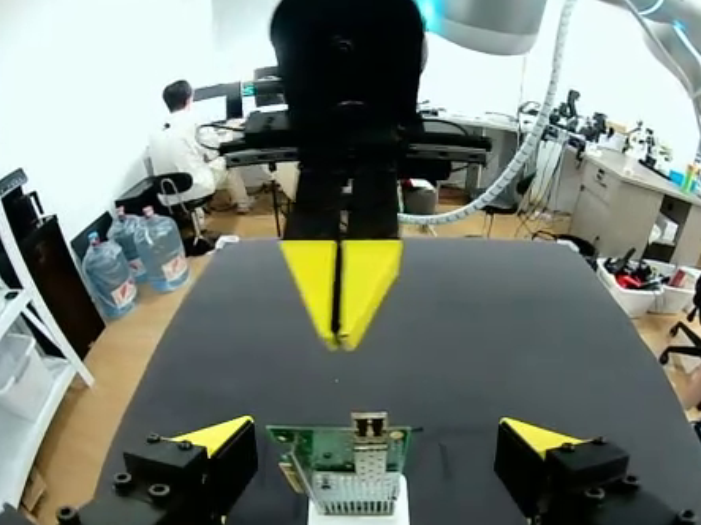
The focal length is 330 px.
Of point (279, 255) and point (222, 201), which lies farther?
point (222, 201)

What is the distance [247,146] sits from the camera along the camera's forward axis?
164mm

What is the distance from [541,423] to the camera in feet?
0.875

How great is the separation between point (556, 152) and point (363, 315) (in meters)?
2.494

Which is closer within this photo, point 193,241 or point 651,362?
point 651,362

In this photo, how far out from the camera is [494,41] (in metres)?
0.185

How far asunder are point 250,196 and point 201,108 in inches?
37.05

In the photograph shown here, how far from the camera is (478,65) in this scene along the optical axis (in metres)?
2.320

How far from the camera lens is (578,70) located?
81.77 inches

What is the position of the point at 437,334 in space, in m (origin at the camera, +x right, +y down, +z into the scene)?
(0.105, 0.086, 0.387)

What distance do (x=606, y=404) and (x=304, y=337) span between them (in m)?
0.372

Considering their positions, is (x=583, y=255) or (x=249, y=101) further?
(x=249, y=101)

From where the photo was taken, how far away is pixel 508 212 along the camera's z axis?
1.749m

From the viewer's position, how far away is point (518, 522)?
0.186m

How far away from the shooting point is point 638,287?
1.315m

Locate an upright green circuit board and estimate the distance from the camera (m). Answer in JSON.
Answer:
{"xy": [304, 457], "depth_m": 0.148}

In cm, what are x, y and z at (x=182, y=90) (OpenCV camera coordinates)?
(-109.6, -114.2, 176.5)

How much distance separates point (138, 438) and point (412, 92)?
1.261 feet
